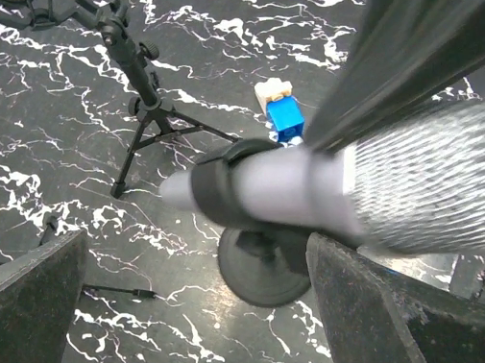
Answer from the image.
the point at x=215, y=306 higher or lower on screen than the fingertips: lower
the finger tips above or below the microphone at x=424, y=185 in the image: below
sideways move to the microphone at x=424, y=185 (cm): right by 5.8
